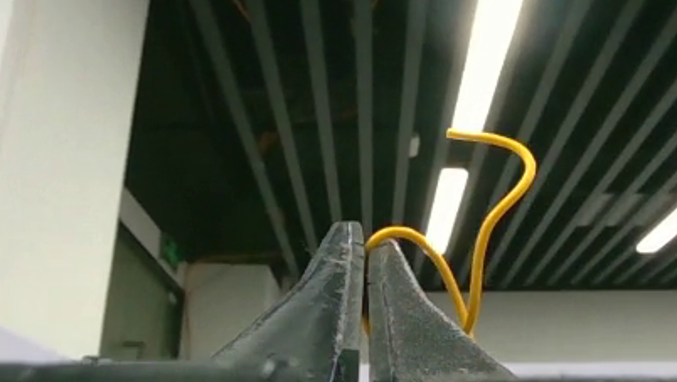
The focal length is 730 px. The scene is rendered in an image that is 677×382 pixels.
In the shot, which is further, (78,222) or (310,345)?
(78,222)

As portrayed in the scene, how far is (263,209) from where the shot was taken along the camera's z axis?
3.617 meters

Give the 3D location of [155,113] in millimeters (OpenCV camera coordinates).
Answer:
(-695, -298, 2803)

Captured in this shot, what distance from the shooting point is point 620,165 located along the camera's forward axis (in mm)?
2888

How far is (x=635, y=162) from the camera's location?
9.515 feet

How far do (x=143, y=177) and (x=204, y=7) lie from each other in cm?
139.2

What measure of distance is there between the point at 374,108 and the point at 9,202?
1.614 meters

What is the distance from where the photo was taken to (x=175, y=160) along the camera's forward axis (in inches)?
125.86

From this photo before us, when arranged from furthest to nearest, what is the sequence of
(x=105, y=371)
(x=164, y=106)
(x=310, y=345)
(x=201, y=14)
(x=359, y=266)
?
(x=164, y=106) > (x=201, y=14) > (x=359, y=266) > (x=310, y=345) > (x=105, y=371)

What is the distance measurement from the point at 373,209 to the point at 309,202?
0.996 ft

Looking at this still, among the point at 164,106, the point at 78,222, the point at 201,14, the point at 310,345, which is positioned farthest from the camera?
the point at 164,106

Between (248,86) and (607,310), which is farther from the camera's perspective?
(607,310)

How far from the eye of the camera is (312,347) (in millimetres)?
89

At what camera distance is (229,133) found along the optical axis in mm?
2936

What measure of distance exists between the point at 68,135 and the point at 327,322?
1.406m

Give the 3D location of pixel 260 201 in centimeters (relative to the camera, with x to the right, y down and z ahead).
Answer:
(-37.4, 4.5, 354.0)

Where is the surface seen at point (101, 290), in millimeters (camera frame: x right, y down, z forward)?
(-485, 203, 1528)

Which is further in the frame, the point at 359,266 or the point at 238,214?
the point at 238,214

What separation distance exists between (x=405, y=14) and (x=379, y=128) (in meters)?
0.684

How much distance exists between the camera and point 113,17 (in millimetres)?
1680

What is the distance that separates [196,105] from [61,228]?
1436mm

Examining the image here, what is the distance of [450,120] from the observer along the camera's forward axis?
101.02 inches

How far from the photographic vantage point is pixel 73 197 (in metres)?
1.402
